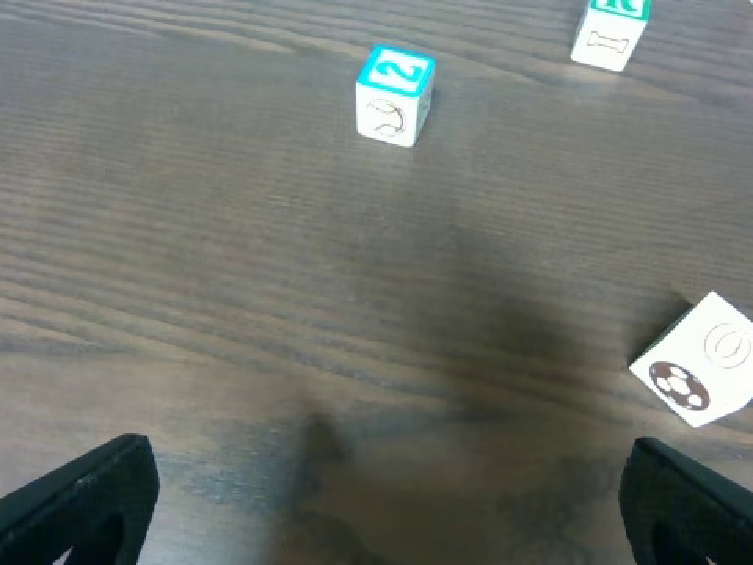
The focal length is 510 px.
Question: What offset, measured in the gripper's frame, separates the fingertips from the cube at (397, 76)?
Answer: 0.6 cm right, 5.5 cm up, 17.1 cm forward

